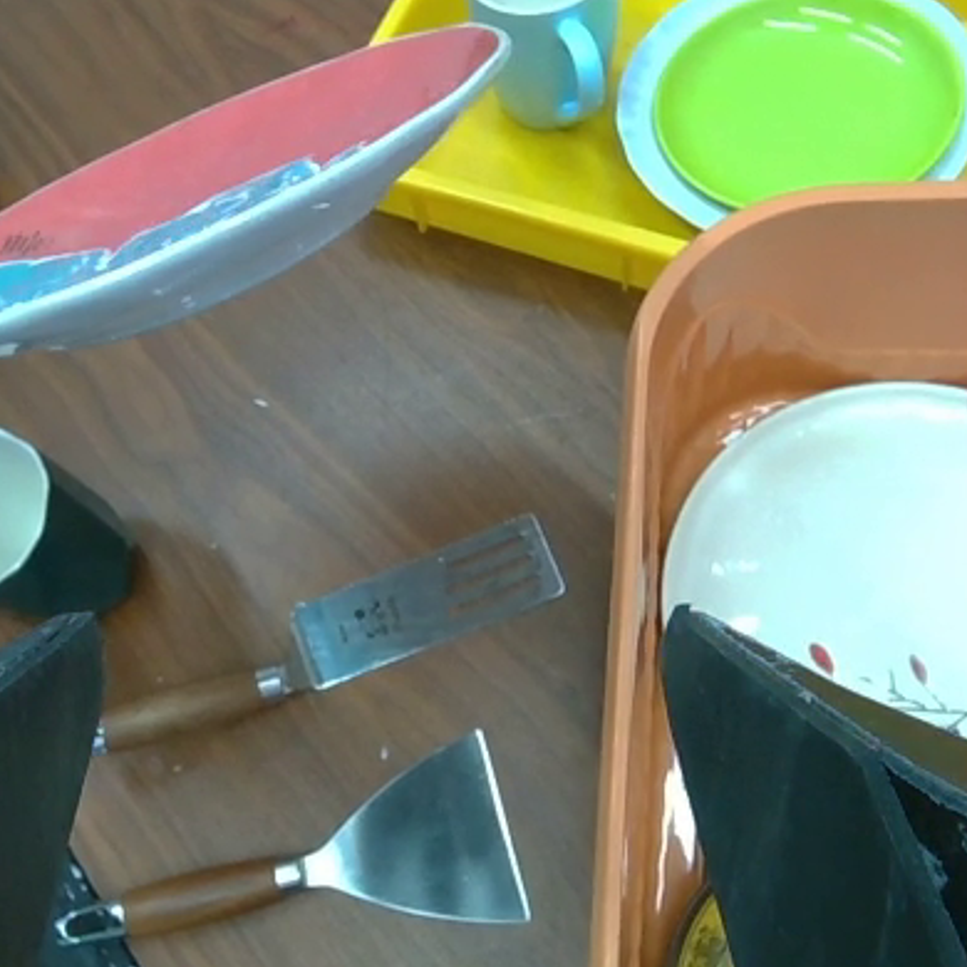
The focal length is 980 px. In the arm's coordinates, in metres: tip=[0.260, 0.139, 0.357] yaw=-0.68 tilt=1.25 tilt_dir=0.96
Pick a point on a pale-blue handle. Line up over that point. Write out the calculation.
Pale-blue handle: pixel (576, 38)
Spot straight below the gripper: (546, 803)
Offset right in the image ≈ 0.045 m
Offset up in the image ≈ 0.356 m
Image right, in the arm's axes = (cos(yaw), sin(yaw)) = (cos(-0.68), sin(-0.68)) = (0.778, -0.629)
Image up, in the arm's axes = (-sin(yaw), cos(yaw)) = (0.629, 0.778)
Move = offset right · image right + offset up · image up = 0.045 · (0.778, -0.629) + 0.356 · (0.629, 0.778) = (0.259, 0.249) m
New position = tip + move = (0.260, 0.139) + (0.259, 0.249) = (0.519, 0.388) m
Distance to move = √(0.259² + 0.249²) = 0.359 m
Lined up before the move (within 0.02 m)? 0.359 ≥ 0.02, so no
